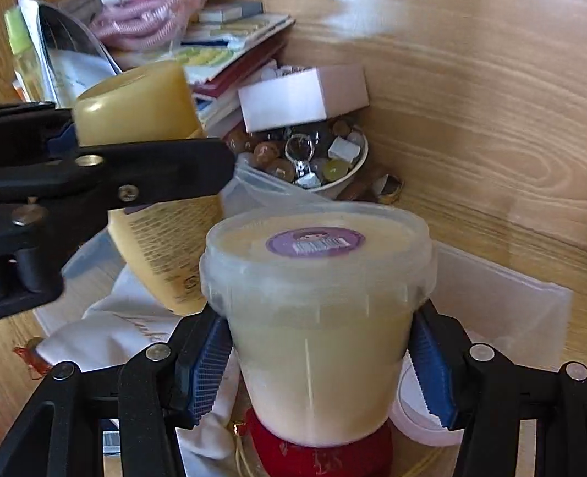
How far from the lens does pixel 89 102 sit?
0.08 m

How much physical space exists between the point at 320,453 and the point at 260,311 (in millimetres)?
119

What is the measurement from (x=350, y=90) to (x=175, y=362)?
0.21 meters

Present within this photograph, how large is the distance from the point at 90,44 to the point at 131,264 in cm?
17.1

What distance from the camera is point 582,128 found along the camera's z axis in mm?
168

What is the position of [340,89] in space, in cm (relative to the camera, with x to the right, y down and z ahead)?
(3.2, -10.2, 21.5)

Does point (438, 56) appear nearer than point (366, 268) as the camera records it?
No

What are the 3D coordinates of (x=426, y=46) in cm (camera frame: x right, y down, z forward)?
(9.3, -13.5, 19.9)

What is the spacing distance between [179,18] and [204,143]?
0.17 m

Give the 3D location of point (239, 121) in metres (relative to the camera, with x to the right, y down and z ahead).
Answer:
(-0.043, -0.090, 0.252)

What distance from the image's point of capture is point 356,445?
151mm

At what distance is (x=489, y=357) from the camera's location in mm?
70

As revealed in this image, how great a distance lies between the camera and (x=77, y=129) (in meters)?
0.08

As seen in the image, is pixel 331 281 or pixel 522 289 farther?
pixel 522 289

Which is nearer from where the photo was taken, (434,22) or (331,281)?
(331,281)

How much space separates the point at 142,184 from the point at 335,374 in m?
0.07

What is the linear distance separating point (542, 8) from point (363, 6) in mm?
129

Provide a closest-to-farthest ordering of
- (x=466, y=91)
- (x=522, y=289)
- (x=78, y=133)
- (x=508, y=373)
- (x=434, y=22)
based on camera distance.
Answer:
1. (x=508, y=373)
2. (x=78, y=133)
3. (x=522, y=289)
4. (x=434, y=22)
5. (x=466, y=91)

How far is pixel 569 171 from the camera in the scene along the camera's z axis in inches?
7.70

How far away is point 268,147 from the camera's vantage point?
237mm

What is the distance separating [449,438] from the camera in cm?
13.4

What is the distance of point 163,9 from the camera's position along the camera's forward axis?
18.6cm

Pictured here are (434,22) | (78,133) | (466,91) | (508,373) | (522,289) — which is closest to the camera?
(508,373)
